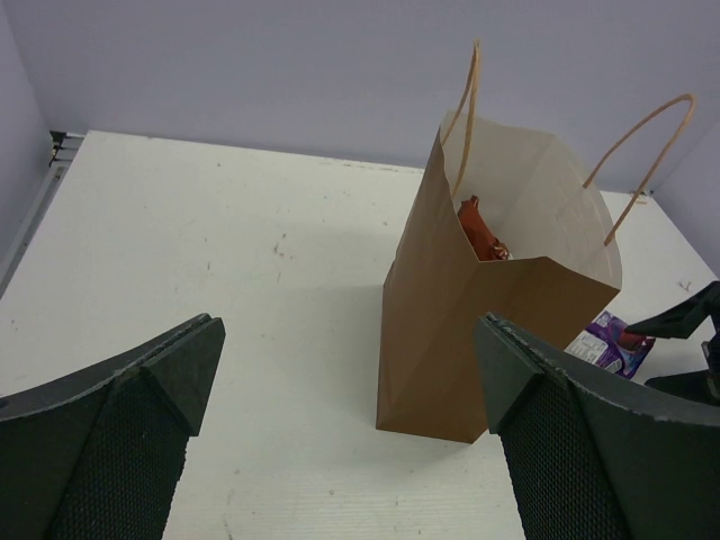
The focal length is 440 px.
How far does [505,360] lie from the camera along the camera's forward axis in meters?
0.117

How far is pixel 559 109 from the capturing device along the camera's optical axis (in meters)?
0.774

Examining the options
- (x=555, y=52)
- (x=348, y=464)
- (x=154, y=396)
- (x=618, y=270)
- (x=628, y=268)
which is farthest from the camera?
(x=628, y=268)

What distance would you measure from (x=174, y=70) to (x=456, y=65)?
1.400 ft

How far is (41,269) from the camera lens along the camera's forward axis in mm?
511

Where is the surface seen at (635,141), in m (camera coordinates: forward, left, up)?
(0.855, -0.528, 0.261)

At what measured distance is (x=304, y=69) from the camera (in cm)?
66.2

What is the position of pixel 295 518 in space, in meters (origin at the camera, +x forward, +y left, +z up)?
(0.400, 0.066, -0.225)

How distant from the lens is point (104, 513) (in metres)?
0.090

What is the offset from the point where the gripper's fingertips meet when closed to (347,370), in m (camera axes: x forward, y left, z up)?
(0.361, 0.015, -0.088)

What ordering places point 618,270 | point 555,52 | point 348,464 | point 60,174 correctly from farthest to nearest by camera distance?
point 555,52 → point 60,174 → point 348,464 → point 618,270

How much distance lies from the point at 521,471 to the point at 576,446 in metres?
0.032

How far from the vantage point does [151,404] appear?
0.107 meters

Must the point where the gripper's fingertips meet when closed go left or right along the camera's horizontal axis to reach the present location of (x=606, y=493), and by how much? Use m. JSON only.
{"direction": "right", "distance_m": 0.041}

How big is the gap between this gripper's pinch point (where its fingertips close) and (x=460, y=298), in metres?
0.182

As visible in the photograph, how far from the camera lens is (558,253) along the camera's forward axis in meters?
0.399

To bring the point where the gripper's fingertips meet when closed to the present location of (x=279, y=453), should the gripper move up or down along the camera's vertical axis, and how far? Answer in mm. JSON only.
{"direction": "down", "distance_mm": 155}

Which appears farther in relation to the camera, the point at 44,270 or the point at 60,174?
the point at 60,174

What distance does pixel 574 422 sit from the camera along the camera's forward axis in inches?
2.85

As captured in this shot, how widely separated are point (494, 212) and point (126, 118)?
58.2cm

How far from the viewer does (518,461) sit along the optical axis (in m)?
0.098

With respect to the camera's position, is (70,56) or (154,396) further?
(70,56)

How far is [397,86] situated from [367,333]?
409mm

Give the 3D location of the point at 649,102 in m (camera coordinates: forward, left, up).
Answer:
(0.788, -0.513, 0.310)

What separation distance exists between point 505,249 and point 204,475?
0.375m

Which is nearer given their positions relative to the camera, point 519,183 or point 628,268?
point 519,183

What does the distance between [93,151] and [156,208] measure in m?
0.159
